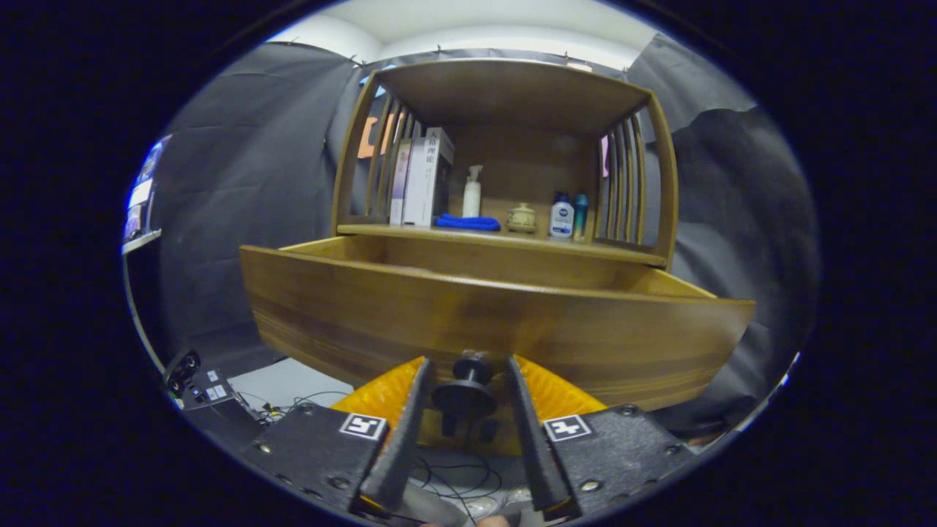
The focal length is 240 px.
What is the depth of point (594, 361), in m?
0.14
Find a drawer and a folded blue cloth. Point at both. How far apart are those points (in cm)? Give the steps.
Drawer: at (498, 322), depth ≈ 13.6 cm
Folded blue cloth: at (468, 222), depth ≈ 51.6 cm
Gap across the image ≈ 15.5 cm
Depth gap = 51.6 - 13.6 = 38.0 cm
Distance = √(gap across the image² + depth gap²) = √(15.5² + 38.0²) = 41.0 cm
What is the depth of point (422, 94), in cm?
40.2
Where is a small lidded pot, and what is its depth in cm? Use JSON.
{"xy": [521, 217], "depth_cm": 56.2}
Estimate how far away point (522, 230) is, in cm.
57.3
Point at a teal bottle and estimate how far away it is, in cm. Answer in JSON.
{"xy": [580, 214], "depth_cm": 59.9}
